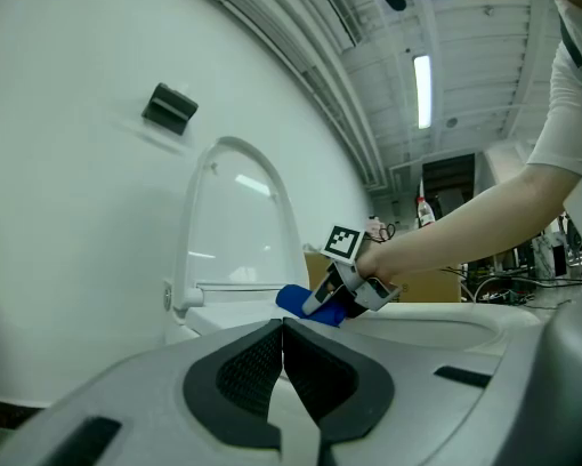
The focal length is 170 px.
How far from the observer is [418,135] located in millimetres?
2430

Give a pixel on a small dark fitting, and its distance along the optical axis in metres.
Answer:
(170,109), 0.419 metres

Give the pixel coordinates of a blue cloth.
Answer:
(297, 299)

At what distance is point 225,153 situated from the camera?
49.3 centimetres

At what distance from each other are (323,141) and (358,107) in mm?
683

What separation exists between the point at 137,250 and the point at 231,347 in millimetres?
496

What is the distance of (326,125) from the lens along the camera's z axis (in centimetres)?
212.1

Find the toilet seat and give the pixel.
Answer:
(441, 329)

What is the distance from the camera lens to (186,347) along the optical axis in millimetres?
62

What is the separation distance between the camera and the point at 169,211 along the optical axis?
461mm

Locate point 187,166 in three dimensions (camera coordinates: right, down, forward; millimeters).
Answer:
(-365, -243, 531)

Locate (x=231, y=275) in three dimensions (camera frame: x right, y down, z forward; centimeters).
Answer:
(-14.2, 10.3, 38.9)

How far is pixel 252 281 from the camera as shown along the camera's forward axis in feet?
1.43

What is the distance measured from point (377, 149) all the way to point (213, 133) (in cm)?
273.1

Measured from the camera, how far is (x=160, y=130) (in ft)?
1.47

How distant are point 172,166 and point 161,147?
0.08m

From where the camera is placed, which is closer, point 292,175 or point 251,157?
point 251,157

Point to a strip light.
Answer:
[421, 89]

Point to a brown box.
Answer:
[436, 282]

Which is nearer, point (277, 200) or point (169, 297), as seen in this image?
point (169, 297)

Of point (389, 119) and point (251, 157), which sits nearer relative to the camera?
point (251, 157)

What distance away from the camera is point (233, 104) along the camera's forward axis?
30.14 inches
